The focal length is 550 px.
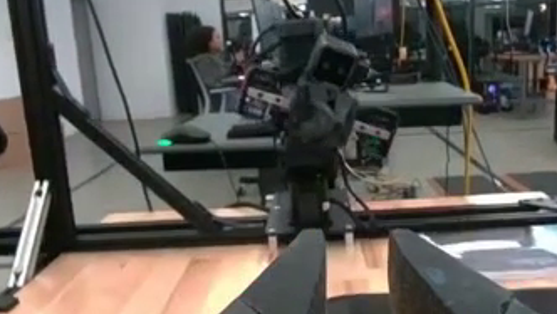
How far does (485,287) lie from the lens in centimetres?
7.6

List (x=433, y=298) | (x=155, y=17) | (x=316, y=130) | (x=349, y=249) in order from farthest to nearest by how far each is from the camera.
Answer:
(x=155, y=17) → (x=349, y=249) → (x=316, y=130) → (x=433, y=298)

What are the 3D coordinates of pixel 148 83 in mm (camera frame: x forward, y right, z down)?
(5729, -1342, -768)

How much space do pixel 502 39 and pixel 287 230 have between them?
200.86 inches

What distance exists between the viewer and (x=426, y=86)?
1382mm

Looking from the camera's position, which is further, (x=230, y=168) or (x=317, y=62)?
(x=230, y=168)

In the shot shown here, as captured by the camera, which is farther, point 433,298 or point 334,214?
point 334,214

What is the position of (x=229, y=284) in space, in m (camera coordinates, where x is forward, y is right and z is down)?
(0.653, -0.058, 0.152)

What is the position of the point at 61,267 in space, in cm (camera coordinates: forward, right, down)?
(74.4, -29.0, 14.9)

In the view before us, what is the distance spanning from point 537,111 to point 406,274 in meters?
5.887

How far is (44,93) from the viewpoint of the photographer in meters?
0.755

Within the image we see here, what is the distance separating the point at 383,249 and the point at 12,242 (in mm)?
535

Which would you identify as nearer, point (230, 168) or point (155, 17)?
point (230, 168)

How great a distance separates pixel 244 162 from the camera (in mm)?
1219

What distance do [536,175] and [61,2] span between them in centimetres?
473.0

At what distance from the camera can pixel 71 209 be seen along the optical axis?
31.60 inches

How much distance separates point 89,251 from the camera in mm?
798

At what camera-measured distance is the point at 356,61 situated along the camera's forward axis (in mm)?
621

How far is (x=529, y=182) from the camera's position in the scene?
3711mm

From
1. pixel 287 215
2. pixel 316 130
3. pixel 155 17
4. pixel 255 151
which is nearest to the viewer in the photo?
pixel 316 130

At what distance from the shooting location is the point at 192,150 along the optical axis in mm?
1229

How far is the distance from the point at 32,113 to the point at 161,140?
527 mm

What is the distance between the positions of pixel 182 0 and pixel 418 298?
5.813 metres
